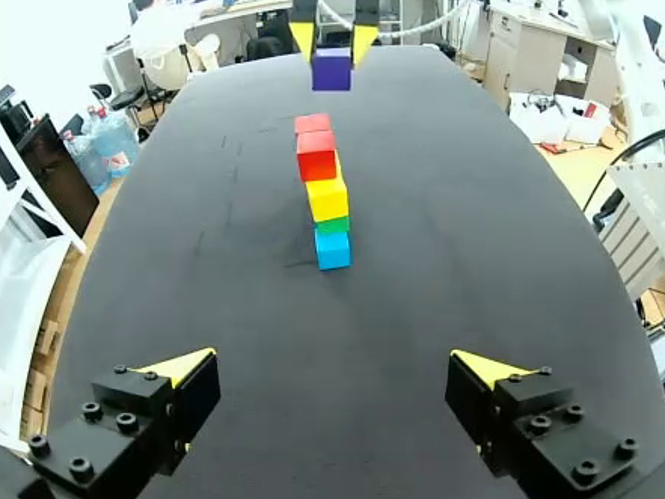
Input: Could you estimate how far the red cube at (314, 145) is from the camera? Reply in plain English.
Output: Looking through the camera, the red cube at (314, 145) is about 24.6 centimeters away.
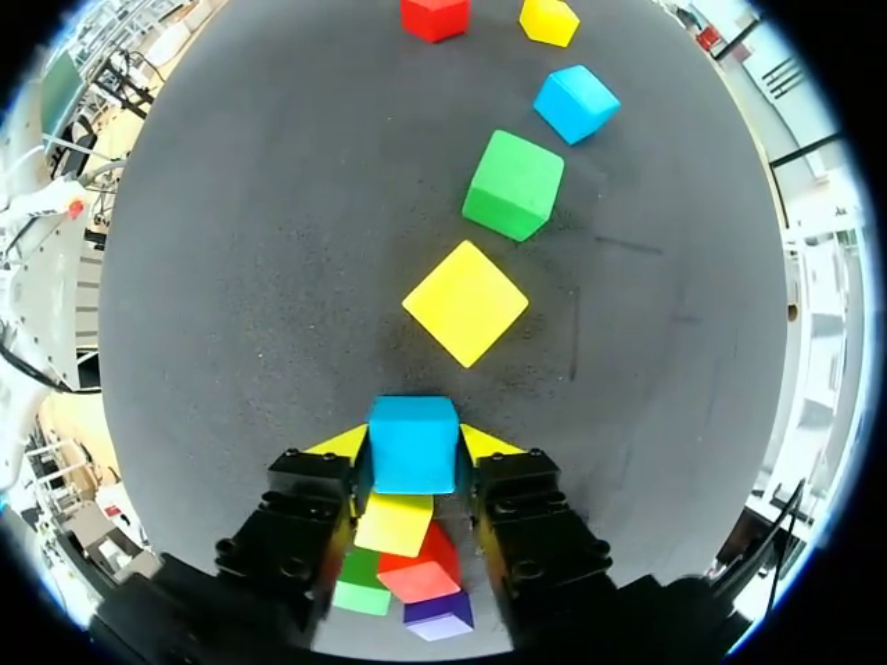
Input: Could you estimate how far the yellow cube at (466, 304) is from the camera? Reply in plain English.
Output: Looking through the camera, the yellow cube at (466, 304) is about 9.0 centimeters away.
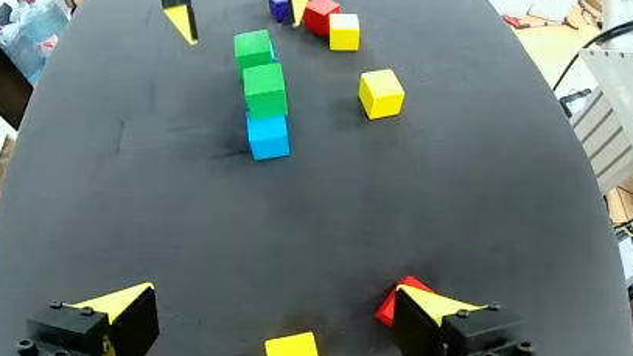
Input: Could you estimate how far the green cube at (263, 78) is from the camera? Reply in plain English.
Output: Looking through the camera, the green cube at (263, 78) is about 24.3 centimeters away.
